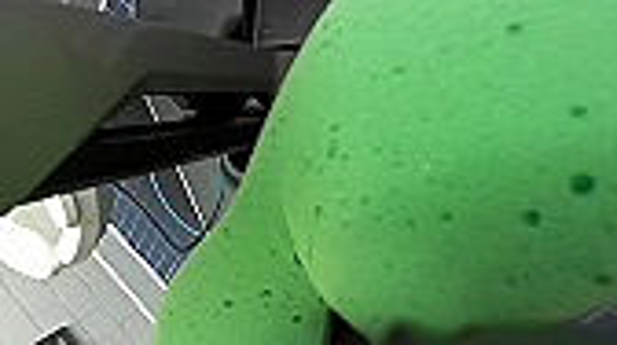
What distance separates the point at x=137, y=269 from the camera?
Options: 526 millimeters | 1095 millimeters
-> 1095 millimeters
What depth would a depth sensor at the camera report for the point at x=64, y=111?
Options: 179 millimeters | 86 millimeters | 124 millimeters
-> 124 millimeters
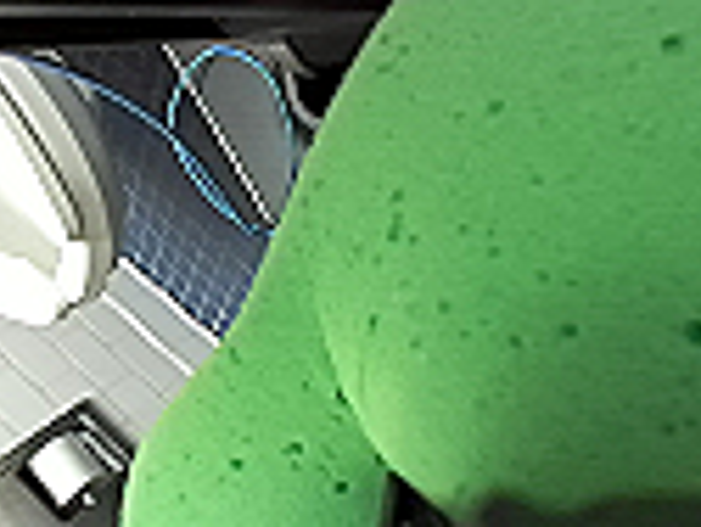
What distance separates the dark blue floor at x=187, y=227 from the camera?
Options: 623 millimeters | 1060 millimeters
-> 1060 millimeters
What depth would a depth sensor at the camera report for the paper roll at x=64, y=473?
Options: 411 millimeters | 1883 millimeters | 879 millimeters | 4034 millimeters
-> 879 millimeters
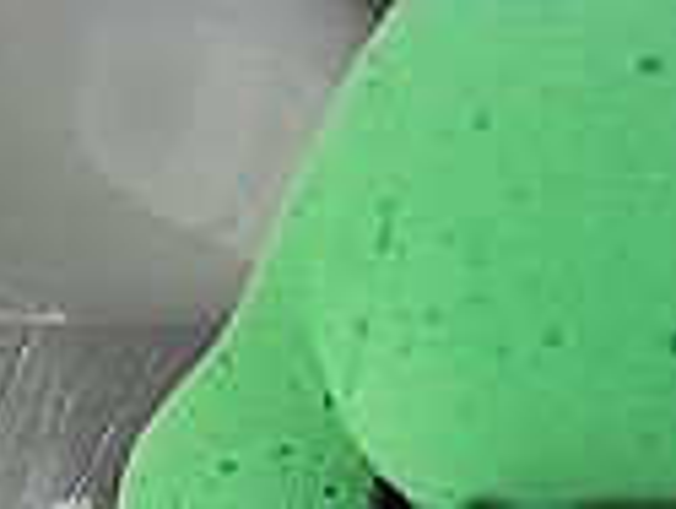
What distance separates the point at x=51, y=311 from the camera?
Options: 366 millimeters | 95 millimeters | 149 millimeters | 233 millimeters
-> 366 millimeters
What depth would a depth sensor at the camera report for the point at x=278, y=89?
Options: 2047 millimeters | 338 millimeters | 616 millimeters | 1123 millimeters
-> 338 millimeters
